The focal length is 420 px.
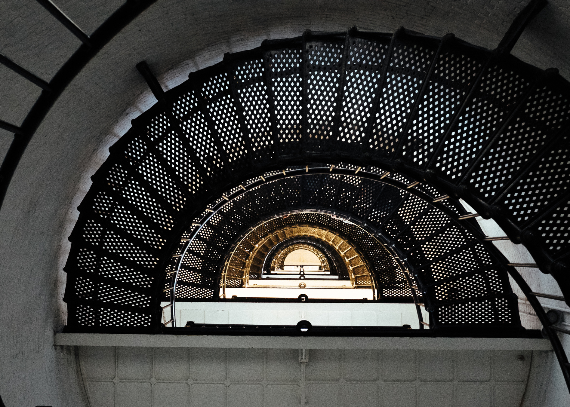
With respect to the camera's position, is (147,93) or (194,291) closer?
(147,93)

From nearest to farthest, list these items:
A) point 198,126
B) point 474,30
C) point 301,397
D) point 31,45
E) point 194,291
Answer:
1. point 31,45
2. point 474,30
3. point 198,126
4. point 301,397
5. point 194,291

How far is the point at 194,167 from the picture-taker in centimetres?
377

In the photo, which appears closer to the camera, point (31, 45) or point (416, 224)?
point (31, 45)

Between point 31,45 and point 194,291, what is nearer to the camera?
point 31,45

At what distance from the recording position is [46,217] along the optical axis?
3653 millimetres

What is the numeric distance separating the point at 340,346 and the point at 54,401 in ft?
8.93

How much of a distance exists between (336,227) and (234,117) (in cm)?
690

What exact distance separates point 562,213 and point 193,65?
3124mm

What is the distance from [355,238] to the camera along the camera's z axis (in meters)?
9.33

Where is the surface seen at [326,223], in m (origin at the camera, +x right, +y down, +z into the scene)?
(1.04, 0.49, 10.33)

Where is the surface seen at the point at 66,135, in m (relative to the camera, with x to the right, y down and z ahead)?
(-1.71, -0.54, 3.35)

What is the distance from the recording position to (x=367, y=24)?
132 inches

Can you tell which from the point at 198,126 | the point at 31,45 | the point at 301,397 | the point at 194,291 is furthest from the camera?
the point at 194,291

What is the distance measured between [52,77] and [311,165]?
8.03ft

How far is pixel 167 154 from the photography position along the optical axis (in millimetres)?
3791

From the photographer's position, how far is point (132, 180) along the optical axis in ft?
12.8

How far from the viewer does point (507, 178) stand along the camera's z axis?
2.65 meters

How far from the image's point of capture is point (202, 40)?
3.50m

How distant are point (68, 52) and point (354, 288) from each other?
6.23 m

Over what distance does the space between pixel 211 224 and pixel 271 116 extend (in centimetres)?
406

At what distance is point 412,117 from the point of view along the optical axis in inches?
118

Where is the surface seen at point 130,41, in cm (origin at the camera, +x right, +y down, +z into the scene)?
(-114, -121, 314)
